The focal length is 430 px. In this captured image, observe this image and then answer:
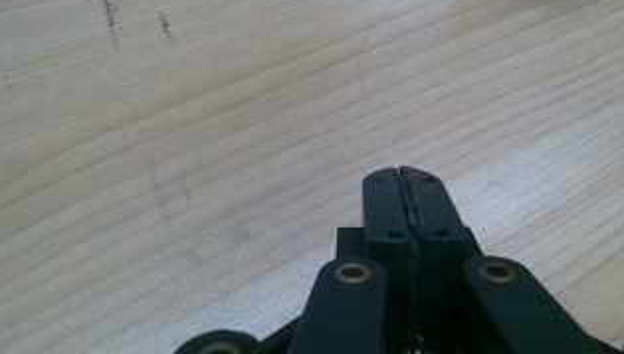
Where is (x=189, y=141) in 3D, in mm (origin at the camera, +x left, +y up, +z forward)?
(43, 13, 157)

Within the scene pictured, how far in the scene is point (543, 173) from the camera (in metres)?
0.142

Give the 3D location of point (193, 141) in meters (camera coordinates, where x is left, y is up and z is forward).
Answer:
(0.042, 0.013, 0.157)

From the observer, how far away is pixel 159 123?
0.530ft

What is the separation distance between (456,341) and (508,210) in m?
0.076

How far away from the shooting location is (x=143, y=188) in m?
0.150

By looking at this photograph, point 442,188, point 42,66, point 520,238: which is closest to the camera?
point 442,188

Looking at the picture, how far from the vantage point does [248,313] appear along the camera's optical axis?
12.9 cm

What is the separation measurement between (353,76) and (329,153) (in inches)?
1.39

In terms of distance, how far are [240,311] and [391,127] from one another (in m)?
0.080

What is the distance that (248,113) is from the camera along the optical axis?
6.34 inches

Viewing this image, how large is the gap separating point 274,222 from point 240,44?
79mm

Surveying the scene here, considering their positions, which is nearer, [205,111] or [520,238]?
[520,238]

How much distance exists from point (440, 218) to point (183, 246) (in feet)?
0.291

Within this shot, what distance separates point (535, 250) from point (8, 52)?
211 millimetres

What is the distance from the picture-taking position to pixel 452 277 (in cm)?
7.5

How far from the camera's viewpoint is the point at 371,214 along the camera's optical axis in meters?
0.086

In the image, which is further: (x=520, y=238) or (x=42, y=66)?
(x=42, y=66)

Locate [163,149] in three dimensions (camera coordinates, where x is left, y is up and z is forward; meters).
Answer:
(0.052, 0.010, 0.156)

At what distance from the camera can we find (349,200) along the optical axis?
0.143 metres

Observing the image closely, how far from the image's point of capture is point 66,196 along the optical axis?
0.495 feet

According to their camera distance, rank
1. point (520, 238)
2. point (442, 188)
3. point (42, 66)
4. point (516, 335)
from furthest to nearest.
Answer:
point (42, 66)
point (520, 238)
point (442, 188)
point (516, 335)

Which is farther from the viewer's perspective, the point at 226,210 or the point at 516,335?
the point at 226,210
